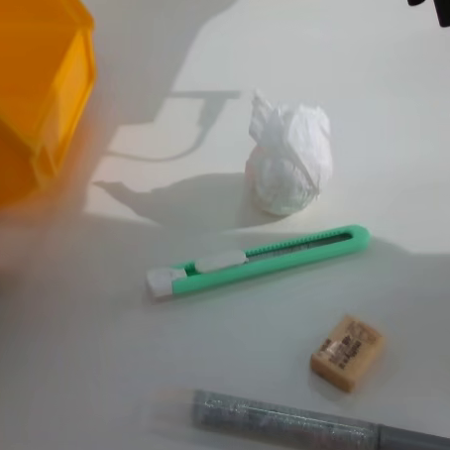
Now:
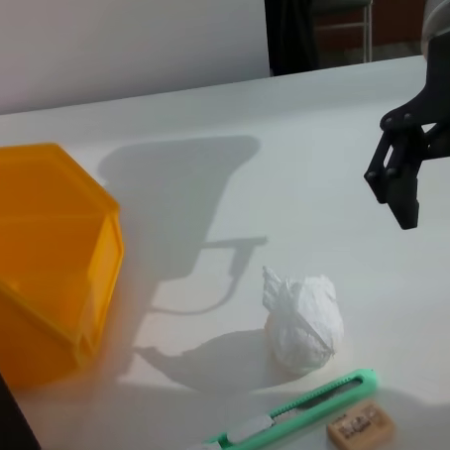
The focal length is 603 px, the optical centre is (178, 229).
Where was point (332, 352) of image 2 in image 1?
[317, 191]
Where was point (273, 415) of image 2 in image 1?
[248, 254]
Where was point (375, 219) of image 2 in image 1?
[374, 77]
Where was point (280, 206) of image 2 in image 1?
[272, 57]
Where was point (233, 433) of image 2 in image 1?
[202, 263]
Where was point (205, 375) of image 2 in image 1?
[176, 211]
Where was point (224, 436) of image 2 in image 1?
[192, 265]
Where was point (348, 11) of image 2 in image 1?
out of view
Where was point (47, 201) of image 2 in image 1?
[12, 8]
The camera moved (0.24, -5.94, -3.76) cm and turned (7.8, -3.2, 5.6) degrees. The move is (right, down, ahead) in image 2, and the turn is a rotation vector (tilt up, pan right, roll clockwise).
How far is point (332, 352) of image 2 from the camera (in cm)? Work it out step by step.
Same point in image 1: (317, 191)
Lens distortion: small
With the camera's turn undone = (317, 191) rotated by (-7.8, 3.2, -5.6) degrees = (352, 258)
Parallax in y = 258 - 352 = -94 px
Pixels from centre = 258 - 229 = 29 px
Depth = (focal length * move down - pixels from centre * move ahead) / parallax = (603 * (-5.94) - 29 * (-3.76)) / (-94) = (-3581.82 - (-109.04)) / (-94) = -3472.78 / (-94) = 36.9 cm
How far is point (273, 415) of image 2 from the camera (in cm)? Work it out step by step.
Same point in image 1: (248, 254)
Lens distortion: small
With the camera's turn undone = (248, 254) rotated by (-7.8, 3.2, -5.6) degrees = (290, 329)
Parallax in y = 329 - 415 = -86 px
Pixels from centre = 329 - 229 = 100 px
Depth = (focal length * move down - pixels from centre * move ahead) / parallax = (603 * (-5.94) - 100 * (-3.76)) / (-86) = (-3581.82 - (-376)) / (-86) = -3205.82 / (-86) = 37.3 cm
